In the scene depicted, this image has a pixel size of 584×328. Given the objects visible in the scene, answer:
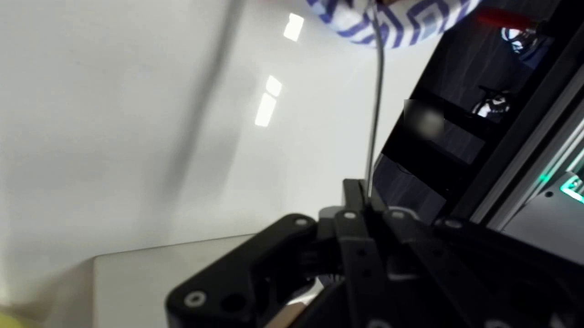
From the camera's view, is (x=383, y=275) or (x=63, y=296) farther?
(x=63, y=296)

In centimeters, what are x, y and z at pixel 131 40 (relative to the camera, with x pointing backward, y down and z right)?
(-14.6, -5.4, -7.1)

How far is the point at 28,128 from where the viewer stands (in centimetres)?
14.4

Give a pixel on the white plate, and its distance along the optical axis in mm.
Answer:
(404, 23), 176 mm

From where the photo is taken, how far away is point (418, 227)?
120mm

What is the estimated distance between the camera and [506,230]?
1.418 feet

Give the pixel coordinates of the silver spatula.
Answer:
(376,105)

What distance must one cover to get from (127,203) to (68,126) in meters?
0.05

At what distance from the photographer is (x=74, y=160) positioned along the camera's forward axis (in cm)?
16.1

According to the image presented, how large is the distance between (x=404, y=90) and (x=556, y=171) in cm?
29.9

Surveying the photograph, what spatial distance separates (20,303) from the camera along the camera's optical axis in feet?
0.61

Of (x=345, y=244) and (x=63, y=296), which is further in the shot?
(x=63, y=296)

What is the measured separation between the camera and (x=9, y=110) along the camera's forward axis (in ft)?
0.45

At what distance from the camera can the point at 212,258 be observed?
22.0cm

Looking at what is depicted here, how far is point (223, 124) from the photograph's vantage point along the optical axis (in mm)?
189

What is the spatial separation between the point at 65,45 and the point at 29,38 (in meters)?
0.01

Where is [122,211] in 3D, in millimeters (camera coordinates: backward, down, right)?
(-187, 26, -96)

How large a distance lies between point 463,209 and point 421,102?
1068 millimetres

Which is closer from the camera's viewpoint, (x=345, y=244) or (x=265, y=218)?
(x=345, y=244)
